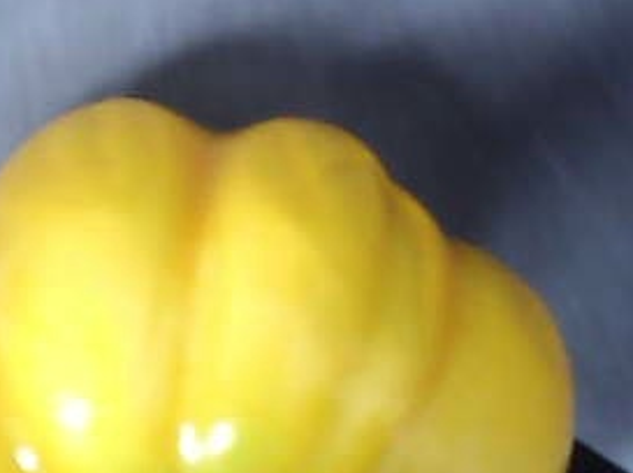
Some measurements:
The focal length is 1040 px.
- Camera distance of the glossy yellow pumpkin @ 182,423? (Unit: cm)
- 8.1 cm.
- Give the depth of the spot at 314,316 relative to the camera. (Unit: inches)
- 3.3 in.
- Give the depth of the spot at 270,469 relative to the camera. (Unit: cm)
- 8.2 cm.
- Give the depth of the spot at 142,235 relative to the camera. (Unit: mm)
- 84 mm.
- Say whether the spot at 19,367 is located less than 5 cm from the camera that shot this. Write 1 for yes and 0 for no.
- 0
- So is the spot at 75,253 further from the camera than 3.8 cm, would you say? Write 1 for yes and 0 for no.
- 1
